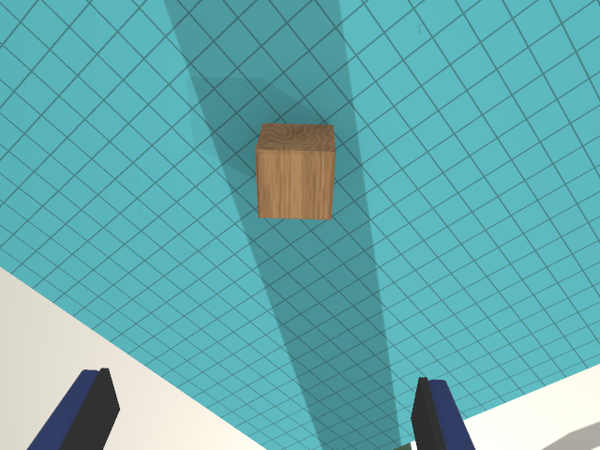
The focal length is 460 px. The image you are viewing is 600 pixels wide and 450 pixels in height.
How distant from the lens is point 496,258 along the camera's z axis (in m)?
0.288

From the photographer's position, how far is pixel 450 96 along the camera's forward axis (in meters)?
0.234

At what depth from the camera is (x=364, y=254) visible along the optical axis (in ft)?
0.948

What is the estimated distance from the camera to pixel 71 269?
0.993 feet

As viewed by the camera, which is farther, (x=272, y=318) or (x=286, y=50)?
(x=272, y=318)

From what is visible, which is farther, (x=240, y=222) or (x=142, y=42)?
(x=240, y=222)

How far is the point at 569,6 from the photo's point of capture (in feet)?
0.689

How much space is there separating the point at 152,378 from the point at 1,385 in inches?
19.69

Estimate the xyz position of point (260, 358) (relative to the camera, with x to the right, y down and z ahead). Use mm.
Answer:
(-30, 99, 344)

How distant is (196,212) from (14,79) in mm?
114

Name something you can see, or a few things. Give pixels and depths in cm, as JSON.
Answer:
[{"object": "cube", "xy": [295, 171], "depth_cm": 21.8}]

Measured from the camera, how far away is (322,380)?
35.5 cm

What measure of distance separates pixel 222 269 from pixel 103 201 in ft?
0.272

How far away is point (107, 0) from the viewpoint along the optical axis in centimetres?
21.4

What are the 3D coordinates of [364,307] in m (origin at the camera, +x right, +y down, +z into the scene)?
(0.044, 0.056, 0.313)

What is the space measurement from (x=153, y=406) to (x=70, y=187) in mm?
1431

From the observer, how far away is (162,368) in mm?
353

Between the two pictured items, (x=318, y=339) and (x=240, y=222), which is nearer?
(x=240, y=222)
